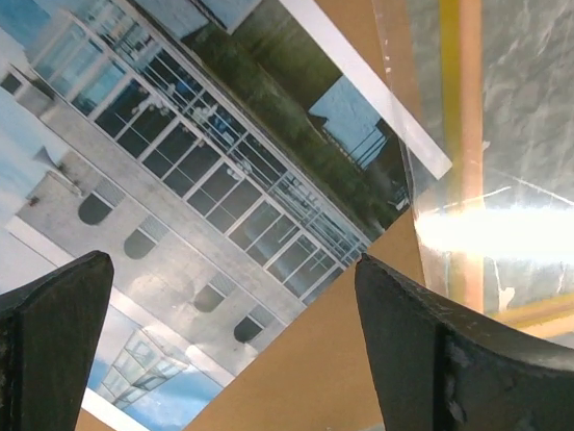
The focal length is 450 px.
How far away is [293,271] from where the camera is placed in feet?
1.02

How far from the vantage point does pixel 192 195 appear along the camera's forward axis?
27.7 cm

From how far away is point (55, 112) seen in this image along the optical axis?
9.56 inches

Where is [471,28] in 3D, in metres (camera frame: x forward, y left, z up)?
(0.288, -0.115, 0.117)

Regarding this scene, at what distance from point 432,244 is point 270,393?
0.16 meters

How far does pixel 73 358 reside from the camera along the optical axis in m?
0.11

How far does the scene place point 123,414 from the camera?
0.32 meters

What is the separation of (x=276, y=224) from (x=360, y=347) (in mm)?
123

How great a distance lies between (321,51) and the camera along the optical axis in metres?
0.27

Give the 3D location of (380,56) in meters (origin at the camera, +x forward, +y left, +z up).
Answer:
(0.278, -0.056, 0.097)

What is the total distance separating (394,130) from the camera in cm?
29.4

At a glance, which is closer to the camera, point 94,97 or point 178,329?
point 94,97

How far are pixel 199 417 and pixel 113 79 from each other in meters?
0.25

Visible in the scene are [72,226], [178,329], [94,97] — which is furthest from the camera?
[178,329]

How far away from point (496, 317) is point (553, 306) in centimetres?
5.0

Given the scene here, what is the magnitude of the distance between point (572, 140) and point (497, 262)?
10.1 centimetres

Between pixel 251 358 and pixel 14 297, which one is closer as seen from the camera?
pixel 14 297

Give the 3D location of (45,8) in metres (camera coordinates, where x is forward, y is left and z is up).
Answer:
(0.226, 0.129, 0.110)

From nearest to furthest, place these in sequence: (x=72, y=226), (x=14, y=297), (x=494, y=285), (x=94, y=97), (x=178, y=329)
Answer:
(x=14, y=297), (x=94, y=97), (x=72, y=226), (x=178, y=329), (x=494, y=285)

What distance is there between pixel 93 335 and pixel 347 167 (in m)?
0.20

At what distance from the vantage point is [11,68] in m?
0.23

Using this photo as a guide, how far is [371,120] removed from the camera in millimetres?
289

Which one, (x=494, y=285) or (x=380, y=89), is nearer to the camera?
(x=380, y=89)
